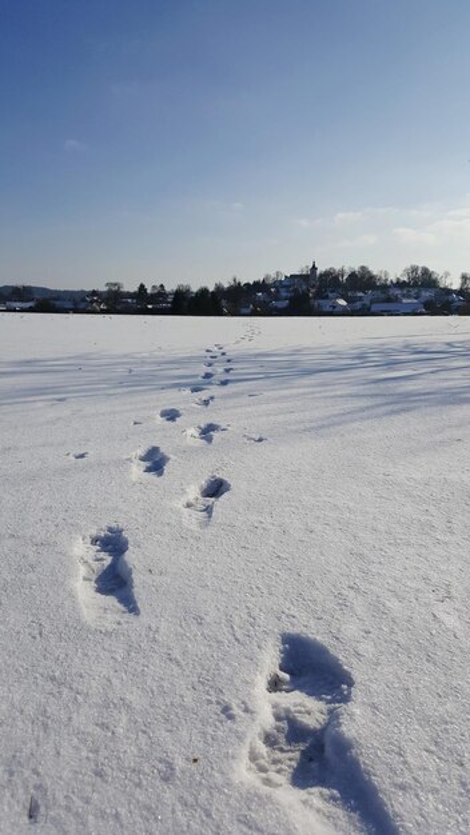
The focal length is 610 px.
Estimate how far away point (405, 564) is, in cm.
140.1
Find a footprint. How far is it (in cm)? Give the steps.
Position in the image: (313, 735)
Endpoints: (283, 636), (371, 831)
Span in the image = sqrt((371 - 283)**2 + (831 - 636)**2) = 214 px
Actual span ~ 34.3 cm
Distance = focal length * actual span / span in the image = 610 * 34.3 / 214 = 97.8 cm
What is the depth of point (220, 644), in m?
1.141
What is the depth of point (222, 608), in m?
1.244
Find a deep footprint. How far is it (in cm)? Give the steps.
Position in the image: (106, 576)
Endpoints: (103, 530), (108, 624)
Span in the image = sqrt((108 - 103)**2 + (624 - 530)**2) = 94 px
Actual span ~ 21.4 cm
Distance = focal length * actual span / span in the image = 610 * 21.4 / 94 = 138.9 cm
